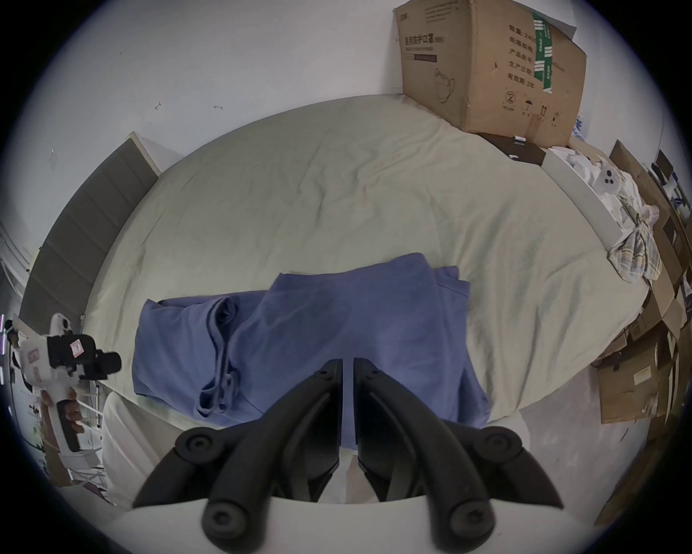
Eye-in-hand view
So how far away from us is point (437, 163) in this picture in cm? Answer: Around 32.8 centimetres.
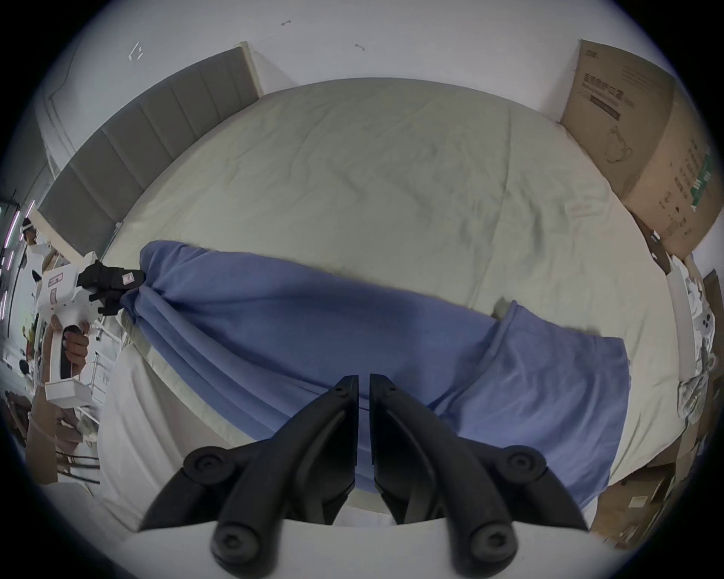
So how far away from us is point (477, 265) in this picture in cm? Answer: Around 18.4 centimetres.
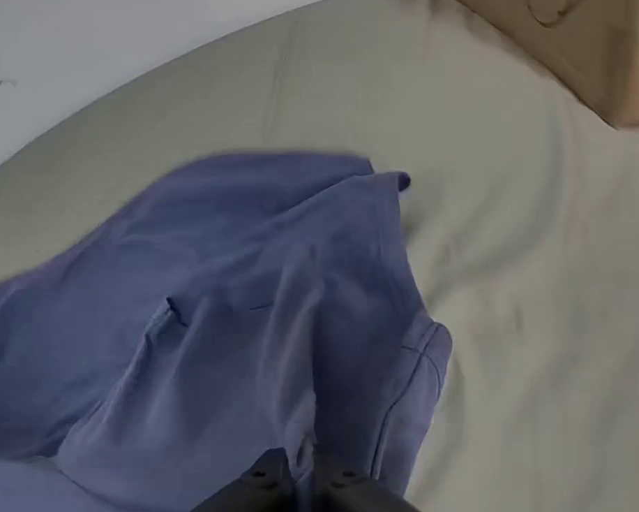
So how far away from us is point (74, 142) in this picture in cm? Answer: Around 65.4 centimetres.
